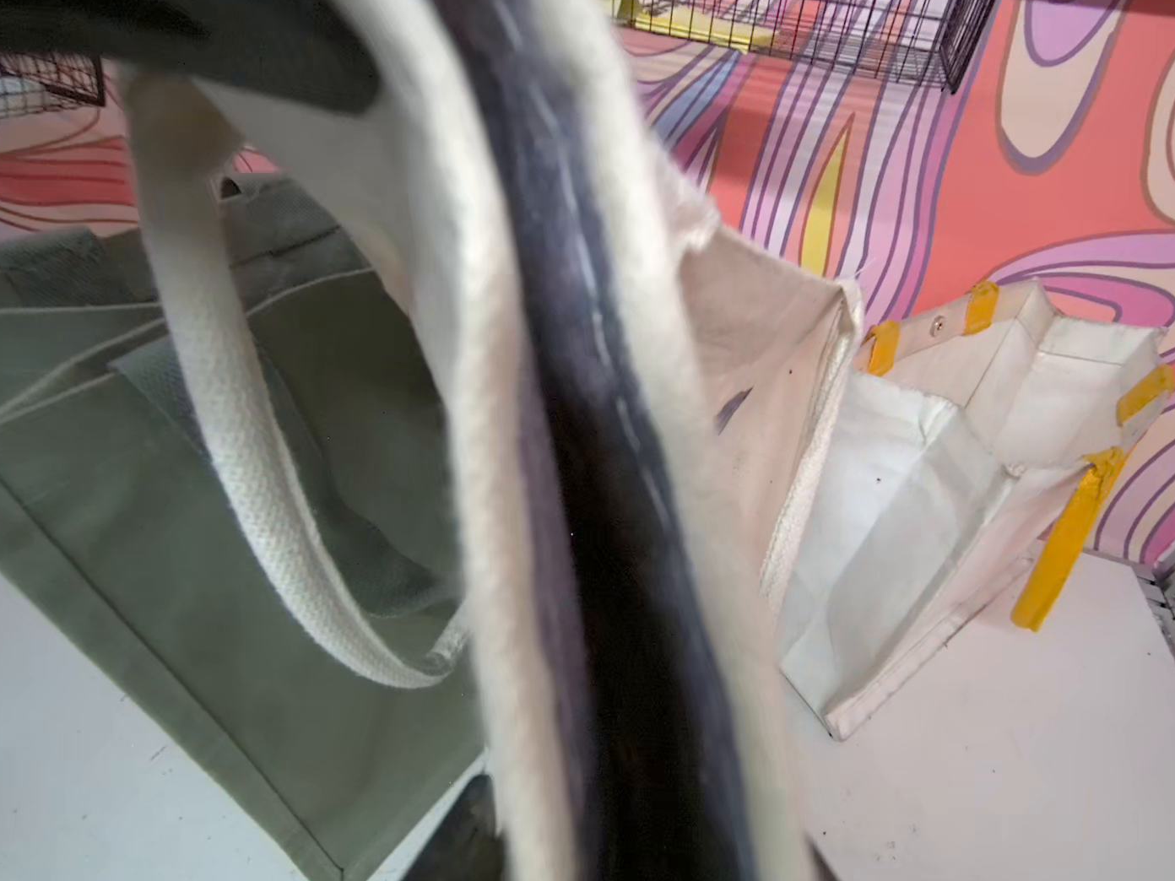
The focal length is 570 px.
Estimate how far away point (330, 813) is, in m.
0.34
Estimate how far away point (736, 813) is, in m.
0.06
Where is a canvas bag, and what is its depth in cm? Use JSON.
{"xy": [1002, 408], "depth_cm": 52.7}
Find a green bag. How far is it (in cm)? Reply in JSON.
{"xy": [29, 362], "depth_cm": 22.2}
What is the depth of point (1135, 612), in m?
0.56
